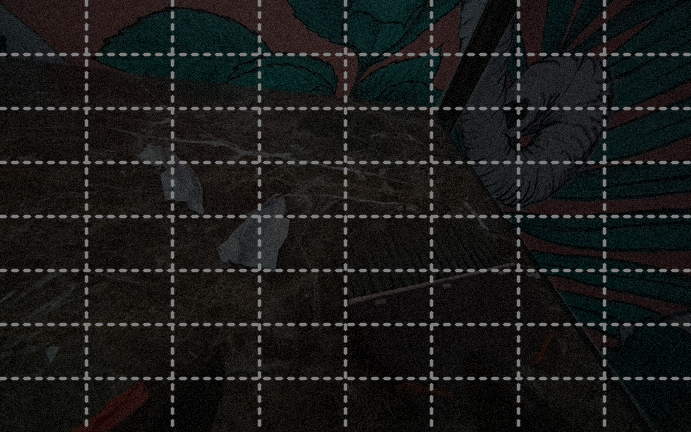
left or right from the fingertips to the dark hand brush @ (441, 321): right
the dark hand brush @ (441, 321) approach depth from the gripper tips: 5.6 cm
